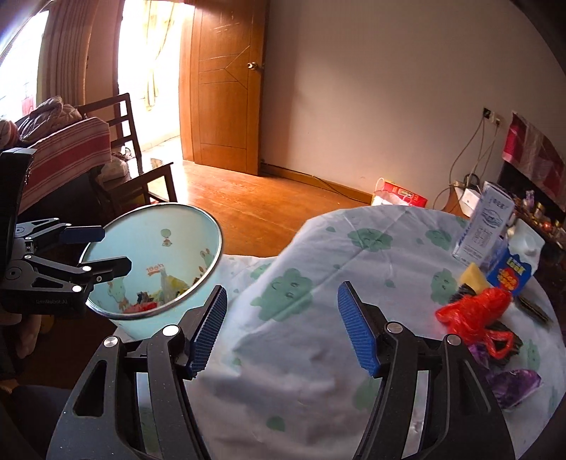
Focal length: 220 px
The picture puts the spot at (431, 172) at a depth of 1.27 meters.
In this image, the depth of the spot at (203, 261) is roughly 0.38 meters.
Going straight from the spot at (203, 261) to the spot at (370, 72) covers 1.57 meters.
